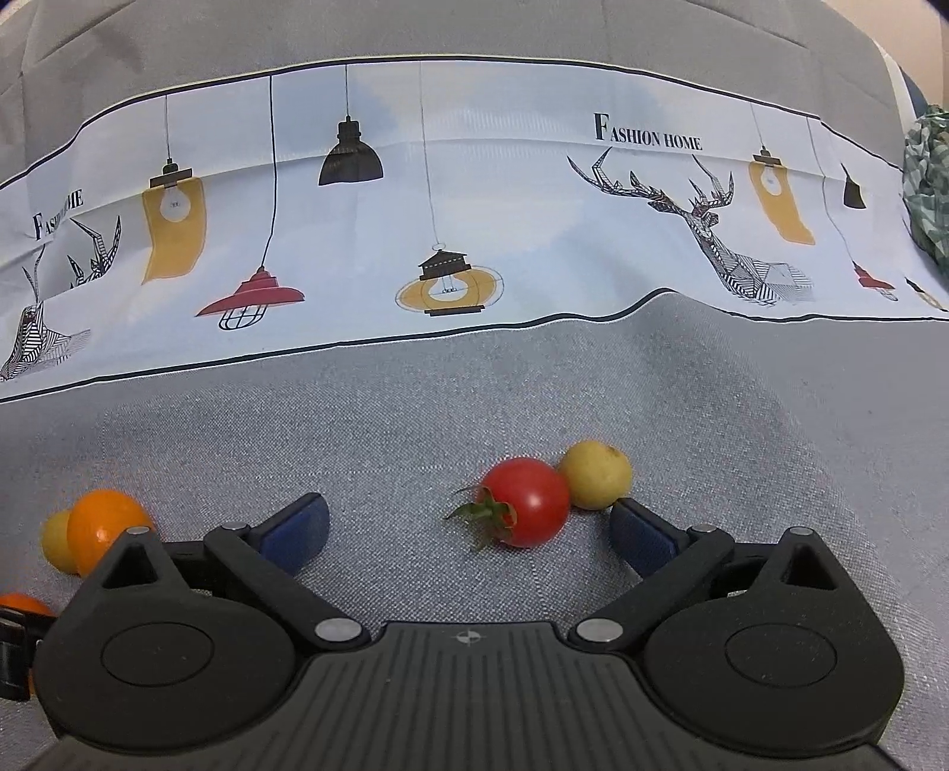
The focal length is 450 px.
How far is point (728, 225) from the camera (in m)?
0.335
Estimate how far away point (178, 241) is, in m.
0.307
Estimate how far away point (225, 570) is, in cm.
7.1
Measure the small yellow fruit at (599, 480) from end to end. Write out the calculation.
Physical size ~ 2.4 cm
Edge pixels: (583, 440), (610, 505)
Apparent size = sqrt((610 - 583)**2 + (505 - 440)**2) = 70 px
